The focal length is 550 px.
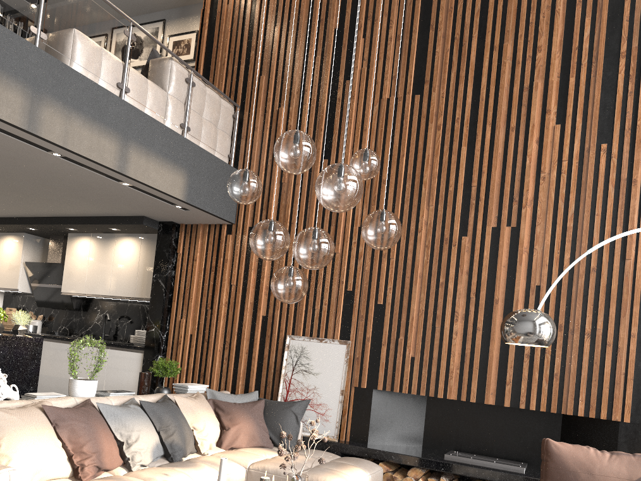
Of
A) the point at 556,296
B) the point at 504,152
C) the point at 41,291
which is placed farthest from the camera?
the point at 41,291

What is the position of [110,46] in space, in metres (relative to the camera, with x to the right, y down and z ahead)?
(-1.73, -1.57, 4.88)

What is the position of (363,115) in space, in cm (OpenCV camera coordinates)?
(45, -126, 597)

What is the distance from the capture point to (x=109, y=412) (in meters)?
3.74

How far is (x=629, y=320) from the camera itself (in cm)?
451

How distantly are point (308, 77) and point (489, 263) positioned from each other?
2.83m

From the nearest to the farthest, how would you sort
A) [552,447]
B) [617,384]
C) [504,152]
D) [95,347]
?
[552,447], [617,384], [504,152], [95,347]

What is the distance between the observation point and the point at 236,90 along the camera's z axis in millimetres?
6745

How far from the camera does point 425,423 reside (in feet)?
17.8

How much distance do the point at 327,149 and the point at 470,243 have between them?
1856 mm

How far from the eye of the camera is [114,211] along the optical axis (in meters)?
6.38

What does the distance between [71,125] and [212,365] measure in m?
2.91

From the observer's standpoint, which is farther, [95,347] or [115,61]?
[95,347]

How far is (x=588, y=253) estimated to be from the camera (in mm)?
3418

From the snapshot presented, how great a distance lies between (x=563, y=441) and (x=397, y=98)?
12.1 feet

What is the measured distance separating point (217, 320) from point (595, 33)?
4.57 metres

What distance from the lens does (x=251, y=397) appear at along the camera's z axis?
208 inches

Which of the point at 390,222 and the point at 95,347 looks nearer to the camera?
the point at 390,222

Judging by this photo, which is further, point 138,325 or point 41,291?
point 41,291

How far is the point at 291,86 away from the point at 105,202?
2380mm

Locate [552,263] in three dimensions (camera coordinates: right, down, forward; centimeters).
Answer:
(203, 21, 486)

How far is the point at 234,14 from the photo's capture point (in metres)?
6.99

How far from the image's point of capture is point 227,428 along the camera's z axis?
4.73m
